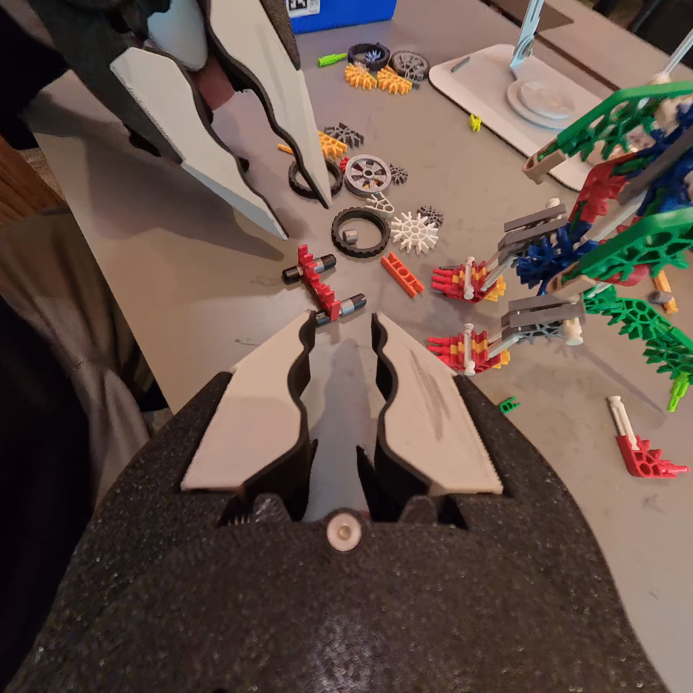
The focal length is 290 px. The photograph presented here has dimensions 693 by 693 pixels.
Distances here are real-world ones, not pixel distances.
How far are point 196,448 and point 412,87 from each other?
40.2 cm

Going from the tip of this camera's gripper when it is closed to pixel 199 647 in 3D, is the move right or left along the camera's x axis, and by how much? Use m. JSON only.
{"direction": "left", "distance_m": 0.020}

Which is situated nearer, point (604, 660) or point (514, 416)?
point (604, 660)

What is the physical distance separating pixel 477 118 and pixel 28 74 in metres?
0.365

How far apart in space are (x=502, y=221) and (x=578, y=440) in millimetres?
178

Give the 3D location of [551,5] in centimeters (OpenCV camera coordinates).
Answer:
(31.3, -52.0, 44.4)

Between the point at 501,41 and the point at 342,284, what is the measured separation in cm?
44.5

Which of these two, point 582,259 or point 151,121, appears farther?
point 151,121

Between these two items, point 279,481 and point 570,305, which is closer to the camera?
point 279,481

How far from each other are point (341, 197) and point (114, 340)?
265 mm

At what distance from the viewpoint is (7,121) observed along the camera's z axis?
0.223m

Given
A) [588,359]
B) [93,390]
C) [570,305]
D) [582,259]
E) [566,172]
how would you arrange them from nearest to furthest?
[582,259], [570,305], [588,359], [93,390], [566,172]

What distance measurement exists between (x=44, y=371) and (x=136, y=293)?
0.109 meters

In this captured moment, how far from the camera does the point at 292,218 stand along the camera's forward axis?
0.223 meters

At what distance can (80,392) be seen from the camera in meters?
0.240

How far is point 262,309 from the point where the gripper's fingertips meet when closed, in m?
0.068

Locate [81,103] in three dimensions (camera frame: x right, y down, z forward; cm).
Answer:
(-21.9, -20.1, 24.0)

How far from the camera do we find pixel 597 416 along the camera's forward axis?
18.6 centimetres

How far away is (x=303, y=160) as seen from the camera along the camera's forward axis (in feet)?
0.526

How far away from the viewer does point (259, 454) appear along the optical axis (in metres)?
0.069

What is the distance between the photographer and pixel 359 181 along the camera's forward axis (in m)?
0.239

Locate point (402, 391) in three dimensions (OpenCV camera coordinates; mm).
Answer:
(17, 13, 88)

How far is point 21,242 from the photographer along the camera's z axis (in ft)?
0.942

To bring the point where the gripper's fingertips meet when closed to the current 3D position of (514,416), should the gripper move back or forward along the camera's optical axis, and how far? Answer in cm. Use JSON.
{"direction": "forward", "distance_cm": 2.8}

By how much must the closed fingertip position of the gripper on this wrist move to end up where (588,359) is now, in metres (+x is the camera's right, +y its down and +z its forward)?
(0.168, 0.024, 0.050)

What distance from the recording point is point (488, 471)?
0.066 m

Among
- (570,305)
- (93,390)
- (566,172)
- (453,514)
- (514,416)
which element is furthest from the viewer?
(566,172)
